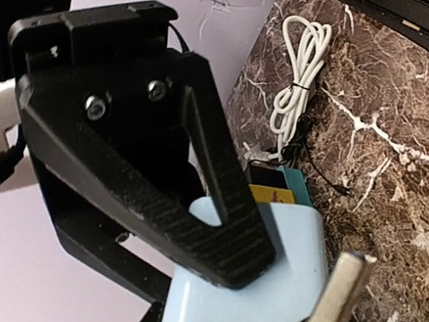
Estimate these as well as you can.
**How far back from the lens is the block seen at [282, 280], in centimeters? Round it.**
8

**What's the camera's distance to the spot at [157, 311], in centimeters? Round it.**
8

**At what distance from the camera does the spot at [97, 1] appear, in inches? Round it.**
26

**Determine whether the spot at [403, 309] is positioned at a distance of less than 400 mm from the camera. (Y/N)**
Y.

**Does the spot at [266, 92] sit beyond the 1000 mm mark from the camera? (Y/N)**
N.

